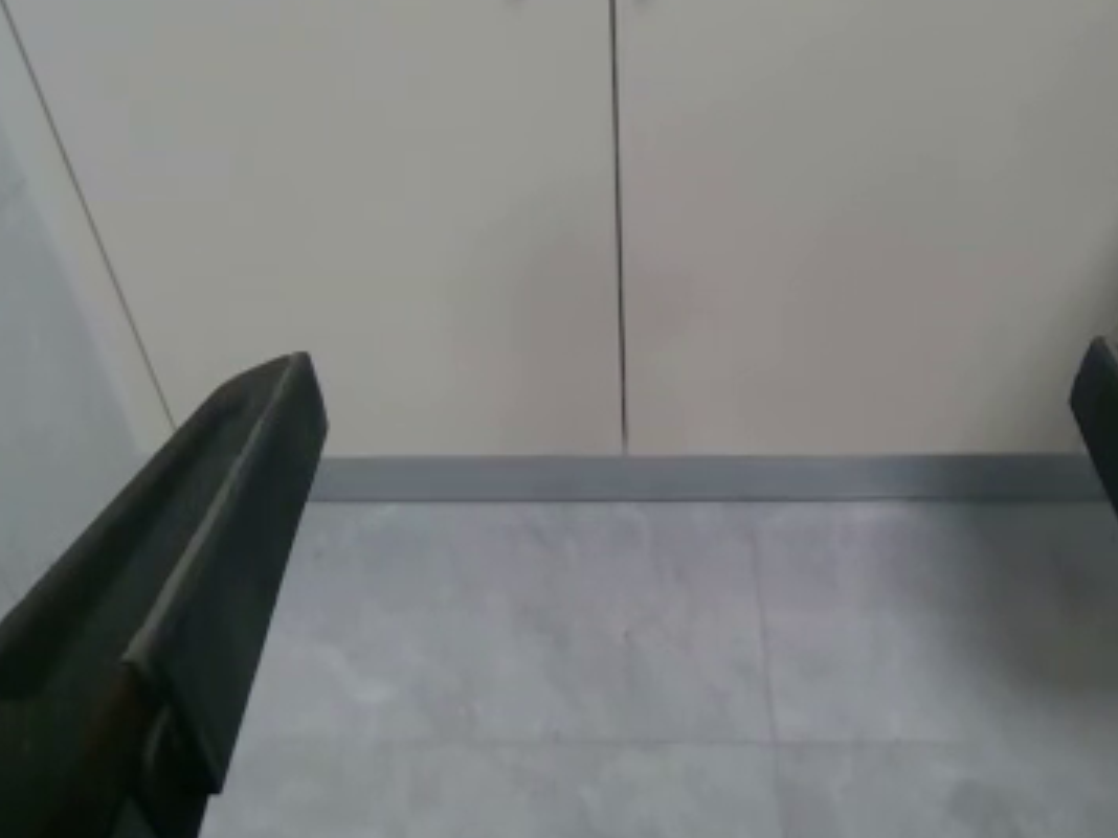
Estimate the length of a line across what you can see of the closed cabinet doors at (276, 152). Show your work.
Actual span ~ 40.5 cm
Endpoints: (64, 152), (613, 152)
Apparent span = 613 - 64 = 549 px
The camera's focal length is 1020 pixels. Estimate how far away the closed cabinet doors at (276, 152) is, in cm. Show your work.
Distance = focal length * actual span / apparent span = 1020 * 40.5 / 549 = 75.2 cm
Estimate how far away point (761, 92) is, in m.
0.720
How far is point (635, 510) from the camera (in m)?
1.058
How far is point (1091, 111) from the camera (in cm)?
72.8
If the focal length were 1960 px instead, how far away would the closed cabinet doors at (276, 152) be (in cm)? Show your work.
Distance = focal length * actual span / apparent span = 1960 * 40.5 / 549 = 144.6 cm
